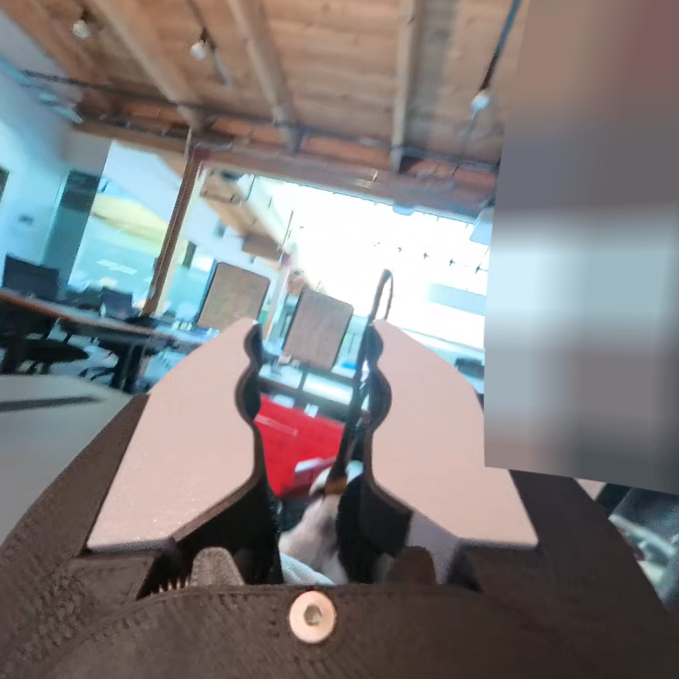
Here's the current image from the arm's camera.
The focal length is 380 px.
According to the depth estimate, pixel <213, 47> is 3.6 metres from the camera.
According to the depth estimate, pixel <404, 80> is 3.1 metres from the camera.
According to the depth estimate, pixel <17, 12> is 3.6 metres from the camera.
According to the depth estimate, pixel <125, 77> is 4.6 metres from the camera.
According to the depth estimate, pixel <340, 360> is 3.5 metres from the camera.
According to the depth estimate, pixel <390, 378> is 0.1 metres from the camera.
